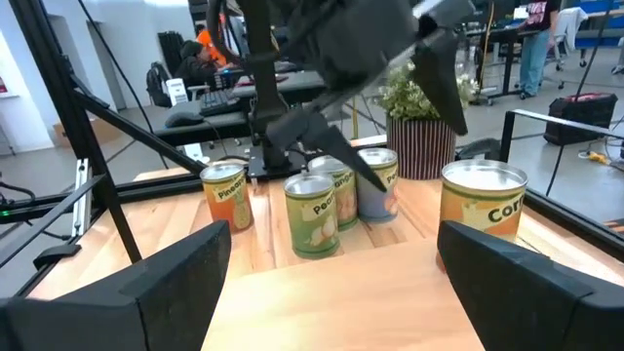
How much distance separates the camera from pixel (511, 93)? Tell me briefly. Measured from the camera, pixel (511, 93) is 365.1 cm away.
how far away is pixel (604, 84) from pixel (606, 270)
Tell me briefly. The real-world distance between pixel (606, 270) and pixel (604, 84) is approximately 433.1 cm.
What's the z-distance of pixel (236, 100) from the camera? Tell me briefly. Pixel (236, 100) sits 109.2 cm from the camera.
